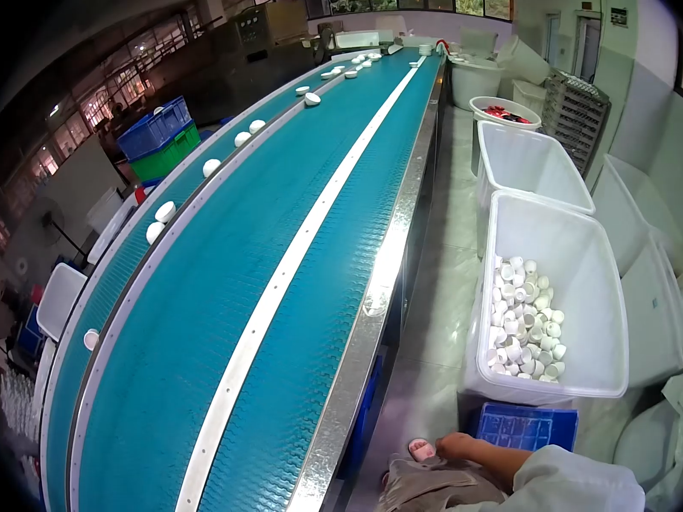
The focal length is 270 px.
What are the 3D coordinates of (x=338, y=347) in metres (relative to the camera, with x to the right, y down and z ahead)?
(-0.008, 0.184, 0.510)

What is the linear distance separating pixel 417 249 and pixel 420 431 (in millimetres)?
974

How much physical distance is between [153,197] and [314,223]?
99.5 cm

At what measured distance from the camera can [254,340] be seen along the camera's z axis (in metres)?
0.545

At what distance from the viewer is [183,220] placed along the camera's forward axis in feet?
2.866

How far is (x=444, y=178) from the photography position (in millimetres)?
2071

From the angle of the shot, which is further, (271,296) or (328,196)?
(328,196)

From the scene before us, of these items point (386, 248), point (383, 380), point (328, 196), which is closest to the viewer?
point (386, 248)

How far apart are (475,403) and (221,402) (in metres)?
1.040

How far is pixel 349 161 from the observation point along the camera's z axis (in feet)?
3.048

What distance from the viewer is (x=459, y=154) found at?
253.2 centimetres

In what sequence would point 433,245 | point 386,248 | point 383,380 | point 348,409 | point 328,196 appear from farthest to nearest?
point 433,245, point 383,380, point 328,196, point 386,248, point 348,409

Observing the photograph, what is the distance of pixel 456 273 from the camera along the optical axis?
1536 mm

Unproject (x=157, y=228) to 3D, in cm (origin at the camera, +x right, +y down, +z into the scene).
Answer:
(-73.6, -11.5, 86.0)

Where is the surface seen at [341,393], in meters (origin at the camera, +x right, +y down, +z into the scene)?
(-0.003, 0.234, 0.408)

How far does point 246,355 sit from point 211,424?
0.604ft

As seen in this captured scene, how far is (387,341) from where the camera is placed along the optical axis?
3.581 ft

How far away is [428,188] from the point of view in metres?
1.575

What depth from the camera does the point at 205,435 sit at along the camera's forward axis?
0.414 m

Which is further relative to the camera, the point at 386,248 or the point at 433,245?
the point at 433,245

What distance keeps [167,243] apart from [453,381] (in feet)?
4.675

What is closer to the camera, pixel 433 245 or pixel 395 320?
pixel 395 320

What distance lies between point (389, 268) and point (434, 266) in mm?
1048
